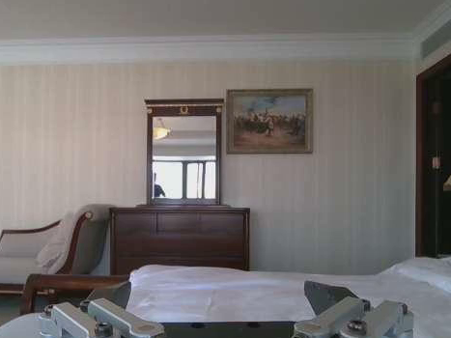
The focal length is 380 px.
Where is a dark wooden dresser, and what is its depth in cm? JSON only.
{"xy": [188, 236], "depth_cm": 309.3}
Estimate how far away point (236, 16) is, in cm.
316.3
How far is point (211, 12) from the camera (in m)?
3.09
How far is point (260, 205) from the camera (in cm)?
354.1
